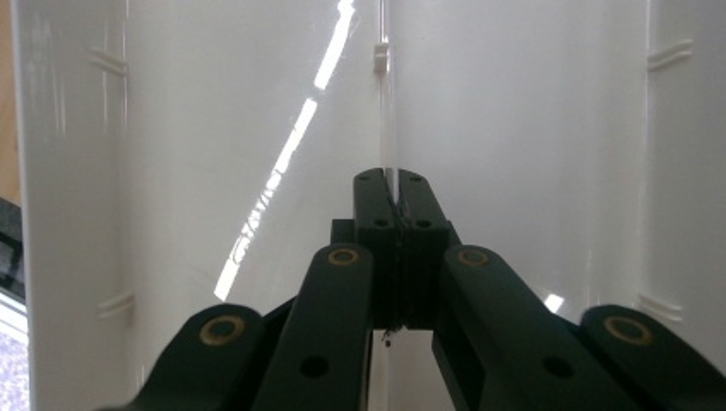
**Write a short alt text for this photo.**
Gripper over an empty white tray

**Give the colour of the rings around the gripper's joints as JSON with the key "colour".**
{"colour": "gold"}

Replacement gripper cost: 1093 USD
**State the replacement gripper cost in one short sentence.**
The replacement gripper costs 1093 USD.

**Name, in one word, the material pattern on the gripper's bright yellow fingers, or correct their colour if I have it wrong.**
Black

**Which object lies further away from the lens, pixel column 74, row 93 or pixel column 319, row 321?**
pixel column 74, row 93

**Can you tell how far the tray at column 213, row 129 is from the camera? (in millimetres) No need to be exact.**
~185 mm

